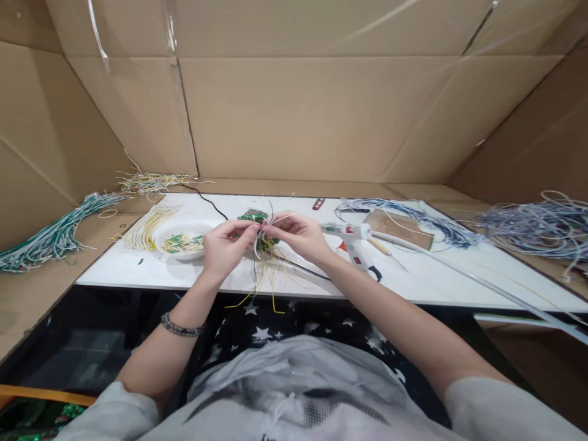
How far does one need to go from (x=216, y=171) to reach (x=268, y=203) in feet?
1.041

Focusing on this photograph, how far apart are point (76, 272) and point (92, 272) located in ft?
0.083

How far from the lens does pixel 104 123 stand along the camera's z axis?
1.590 ft

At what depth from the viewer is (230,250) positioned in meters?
0.267

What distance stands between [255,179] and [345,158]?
13.59 inches

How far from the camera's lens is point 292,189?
0.696 meters

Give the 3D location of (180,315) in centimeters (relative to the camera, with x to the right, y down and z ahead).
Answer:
(-15.0, 17.2, 23.2)

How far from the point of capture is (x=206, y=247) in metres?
0.264

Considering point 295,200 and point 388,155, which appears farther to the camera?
point 388,155

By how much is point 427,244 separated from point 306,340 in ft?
1.211

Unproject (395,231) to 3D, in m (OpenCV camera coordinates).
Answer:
(0.227, 0.034, 0.525)

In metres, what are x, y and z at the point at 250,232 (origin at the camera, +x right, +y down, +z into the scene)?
(-0.066, 0.023, 0.289)

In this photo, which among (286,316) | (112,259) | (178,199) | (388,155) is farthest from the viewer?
(388,155)

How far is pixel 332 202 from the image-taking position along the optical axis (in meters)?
0.646

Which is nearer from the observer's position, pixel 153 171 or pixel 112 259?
pixel 112 259

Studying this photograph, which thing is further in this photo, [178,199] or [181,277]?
[178,199]

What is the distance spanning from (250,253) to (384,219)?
36.7 centimetres

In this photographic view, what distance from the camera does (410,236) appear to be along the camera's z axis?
1.692 ft

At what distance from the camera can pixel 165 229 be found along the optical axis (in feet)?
1.244

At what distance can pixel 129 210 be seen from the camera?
0.431 metres

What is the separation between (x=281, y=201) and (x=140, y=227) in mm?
406

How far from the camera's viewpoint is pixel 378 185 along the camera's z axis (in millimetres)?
820

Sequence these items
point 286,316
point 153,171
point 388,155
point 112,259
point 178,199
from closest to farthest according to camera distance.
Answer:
1. point 112,259
2. point 286,316
3. point 178,199
4. point 153,171
5. point 388,155
